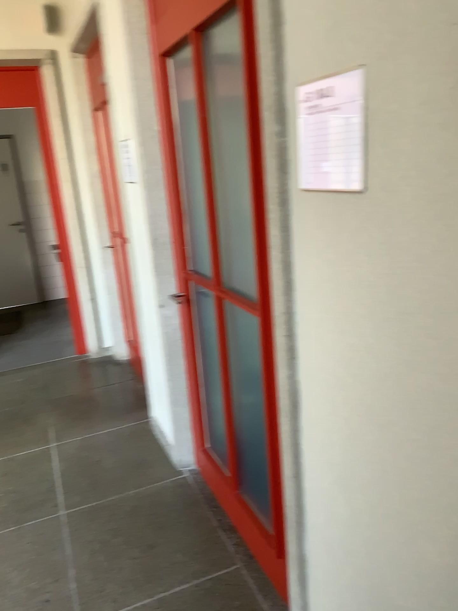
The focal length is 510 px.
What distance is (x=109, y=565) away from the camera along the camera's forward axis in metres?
2.07

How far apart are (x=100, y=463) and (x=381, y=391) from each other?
2202 millimetres

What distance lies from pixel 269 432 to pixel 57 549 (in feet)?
3.89

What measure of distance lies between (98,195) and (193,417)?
2.26 metres

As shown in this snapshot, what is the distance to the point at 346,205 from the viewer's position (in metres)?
1.00

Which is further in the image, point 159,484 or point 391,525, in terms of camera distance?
point 159,484

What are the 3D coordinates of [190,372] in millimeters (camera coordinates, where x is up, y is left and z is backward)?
(-366, 185, -2516)

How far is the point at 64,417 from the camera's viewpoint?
3.35 metres

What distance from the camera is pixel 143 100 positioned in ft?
7.84

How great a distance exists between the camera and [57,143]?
402cm

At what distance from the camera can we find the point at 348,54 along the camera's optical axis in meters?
0.91

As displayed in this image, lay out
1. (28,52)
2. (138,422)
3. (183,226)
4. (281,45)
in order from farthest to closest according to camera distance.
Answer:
(28,52)
(138,422)
(183,226)
(281,45)

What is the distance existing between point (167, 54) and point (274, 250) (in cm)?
116

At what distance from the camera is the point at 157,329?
105 inches

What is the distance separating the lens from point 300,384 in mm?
1323

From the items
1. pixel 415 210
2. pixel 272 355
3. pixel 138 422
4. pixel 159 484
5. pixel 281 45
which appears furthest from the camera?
pixel 138 422

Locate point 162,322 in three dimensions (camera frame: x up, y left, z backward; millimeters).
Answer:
(-120, 336, -2580)

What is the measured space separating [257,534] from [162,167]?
1.60m

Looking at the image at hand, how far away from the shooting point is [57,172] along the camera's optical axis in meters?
4.12

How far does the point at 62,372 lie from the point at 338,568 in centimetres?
327

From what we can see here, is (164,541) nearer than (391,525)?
No

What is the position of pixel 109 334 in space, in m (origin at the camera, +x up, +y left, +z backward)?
(-0.31, 1.05, -4.47)
